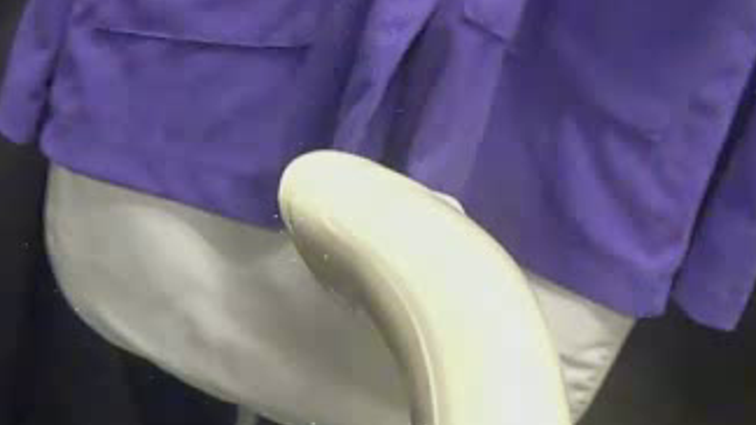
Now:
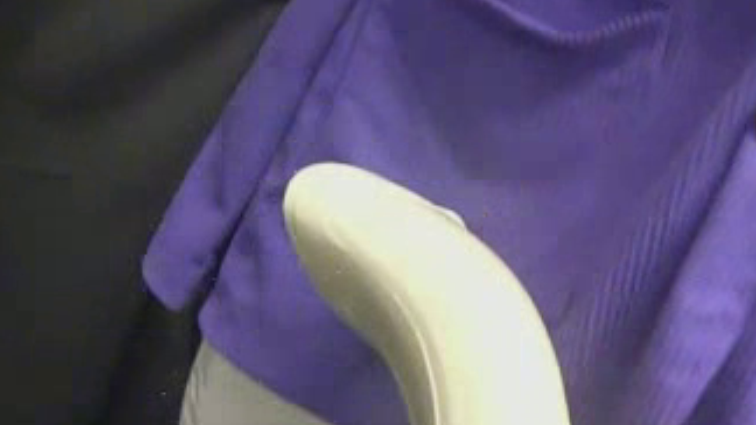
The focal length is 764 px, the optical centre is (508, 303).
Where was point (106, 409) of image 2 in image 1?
[29, 333]
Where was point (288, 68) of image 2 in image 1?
out of view
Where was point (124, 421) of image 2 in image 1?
[52, 342]
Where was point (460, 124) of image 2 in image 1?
out of view
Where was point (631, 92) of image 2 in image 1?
out of view
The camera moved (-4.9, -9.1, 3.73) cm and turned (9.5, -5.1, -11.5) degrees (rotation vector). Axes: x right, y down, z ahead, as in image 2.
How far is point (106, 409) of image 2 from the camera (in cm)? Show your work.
Match in image 1: (29, 333)
Lens distortion: too large to triangulate
Depth ≈ 90.5 cm
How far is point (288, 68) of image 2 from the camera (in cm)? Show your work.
Match in image 1: out of view, so can't triangulate
Depth ≈ 32.7 cm
